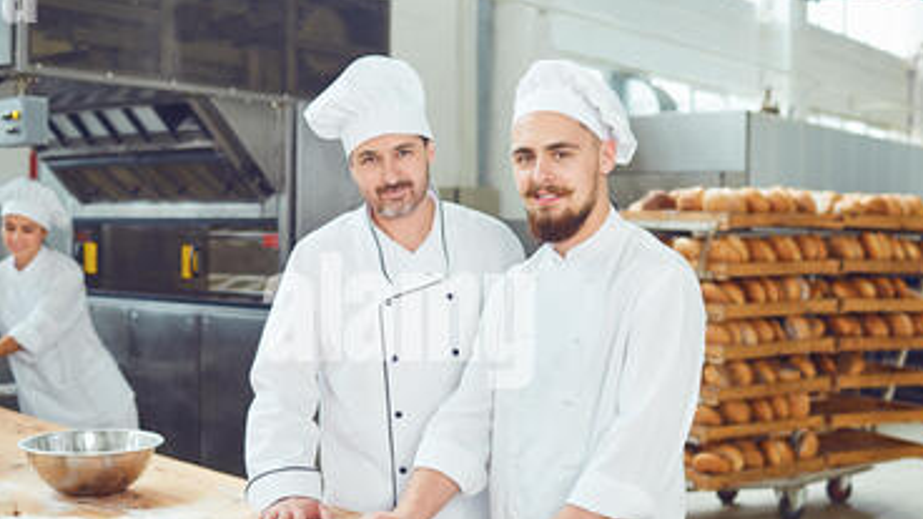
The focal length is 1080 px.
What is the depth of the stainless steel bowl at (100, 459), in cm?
207.4
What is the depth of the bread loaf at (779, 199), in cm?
541.6
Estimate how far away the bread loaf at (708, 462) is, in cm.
520.7
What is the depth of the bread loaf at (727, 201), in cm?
527.7
